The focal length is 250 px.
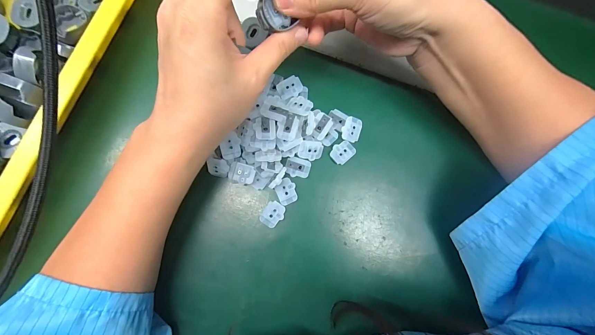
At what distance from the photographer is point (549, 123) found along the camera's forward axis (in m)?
0.160

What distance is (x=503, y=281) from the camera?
0.605ft

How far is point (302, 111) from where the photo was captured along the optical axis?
21.4 centimetres

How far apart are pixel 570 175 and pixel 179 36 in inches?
9.49

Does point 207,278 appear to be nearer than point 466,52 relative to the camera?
No

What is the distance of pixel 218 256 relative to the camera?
210 millimetres

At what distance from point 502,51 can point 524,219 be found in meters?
0.109

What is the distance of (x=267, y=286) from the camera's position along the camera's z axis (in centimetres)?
20.9

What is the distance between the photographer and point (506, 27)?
6.18 inches

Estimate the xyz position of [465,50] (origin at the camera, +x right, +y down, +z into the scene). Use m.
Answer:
(0.105, -0.073, 0.158)

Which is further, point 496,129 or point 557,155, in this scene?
point 496,129

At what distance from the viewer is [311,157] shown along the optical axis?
21.9 cm

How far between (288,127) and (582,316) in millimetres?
221

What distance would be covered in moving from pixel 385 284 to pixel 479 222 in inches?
3.54

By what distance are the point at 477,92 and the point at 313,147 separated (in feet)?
0.401

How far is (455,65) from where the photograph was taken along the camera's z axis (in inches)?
6.58

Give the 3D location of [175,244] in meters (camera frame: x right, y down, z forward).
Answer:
(-0.099, 0.063, 0.206)

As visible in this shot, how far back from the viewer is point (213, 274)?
0.678 ft

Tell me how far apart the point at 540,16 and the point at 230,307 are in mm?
511

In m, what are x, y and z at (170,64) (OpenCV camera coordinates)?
(-0.072, -0.058, 0.143)

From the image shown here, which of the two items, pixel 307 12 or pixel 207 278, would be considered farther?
pixel 207 278
